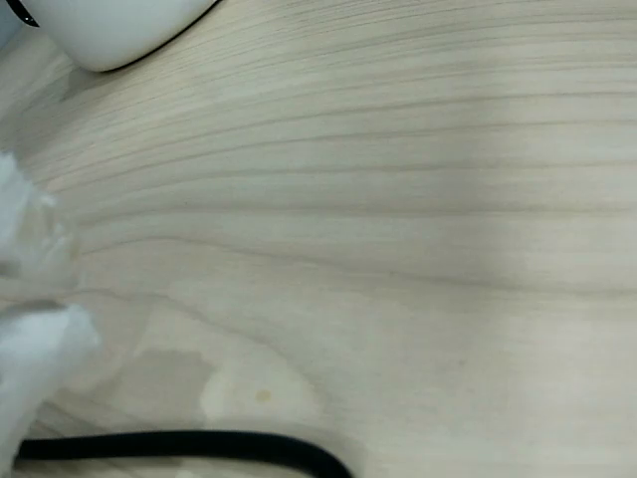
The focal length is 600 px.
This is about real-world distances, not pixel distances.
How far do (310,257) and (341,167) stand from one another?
0.066 feet

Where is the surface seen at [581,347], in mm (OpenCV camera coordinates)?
(31, 12, 70)

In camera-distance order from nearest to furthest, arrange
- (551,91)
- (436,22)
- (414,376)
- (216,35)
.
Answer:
(414,376), (551,91), (436,22), (216,35)

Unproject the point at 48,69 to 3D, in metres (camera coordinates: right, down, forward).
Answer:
(-0.162, -0.100, 0.267)

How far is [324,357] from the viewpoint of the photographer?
0.09 meters

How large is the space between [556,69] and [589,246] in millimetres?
43

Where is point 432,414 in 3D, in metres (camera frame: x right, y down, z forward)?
(0.011, 0.021, 0.074)

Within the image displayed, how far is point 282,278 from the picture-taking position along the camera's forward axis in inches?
3.92

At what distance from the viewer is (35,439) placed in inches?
3.87

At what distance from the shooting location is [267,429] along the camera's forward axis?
83mm

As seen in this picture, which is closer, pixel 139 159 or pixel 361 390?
pixel 361 390

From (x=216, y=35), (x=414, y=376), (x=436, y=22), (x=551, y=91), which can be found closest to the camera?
(x=414, y=376)

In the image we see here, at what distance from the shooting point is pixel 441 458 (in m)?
0.07

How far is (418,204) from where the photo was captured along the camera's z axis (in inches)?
3.80

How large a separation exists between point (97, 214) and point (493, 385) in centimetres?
11.0

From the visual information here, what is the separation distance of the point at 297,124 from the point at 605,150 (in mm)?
66

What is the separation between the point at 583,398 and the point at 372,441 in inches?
1.11

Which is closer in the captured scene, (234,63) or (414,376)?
(414,376)

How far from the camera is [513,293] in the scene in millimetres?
80

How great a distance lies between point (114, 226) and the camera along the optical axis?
0.435 ft

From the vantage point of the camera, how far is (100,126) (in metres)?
0.17

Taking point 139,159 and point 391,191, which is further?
point 139,159

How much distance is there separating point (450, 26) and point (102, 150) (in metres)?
0.11
